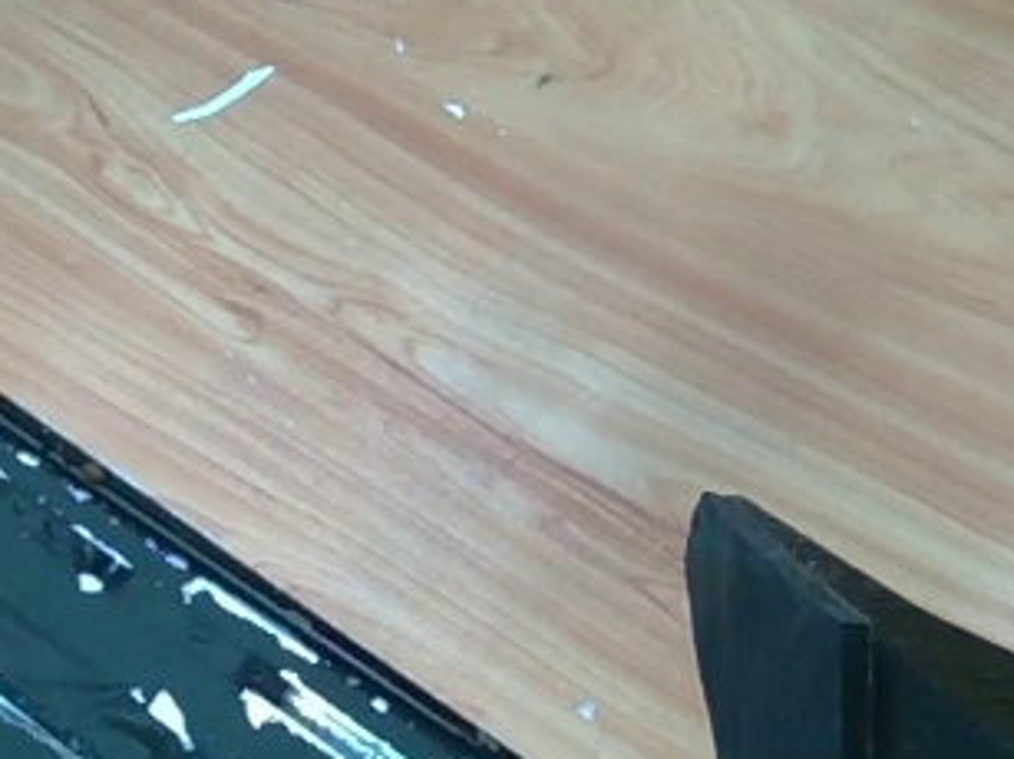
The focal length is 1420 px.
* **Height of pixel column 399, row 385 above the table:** 0 mm.
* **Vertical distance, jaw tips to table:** 220 mm.
